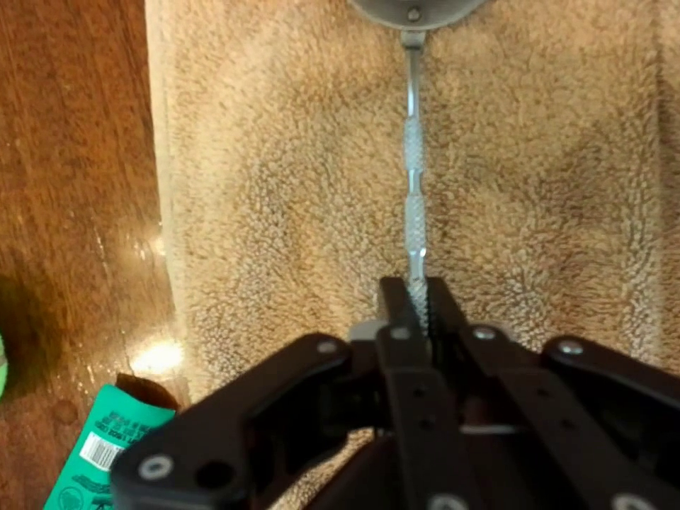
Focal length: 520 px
The scene depth at the spatula at x=414, y=149 is 18.0 cm.
Between the point at x=375, y=358 and the towel at x=297, y=178, the one lying at greater depth is the towel at x=297, y=178.
The range from the camera to the point at x=650, y=267 is 19.7 cm.
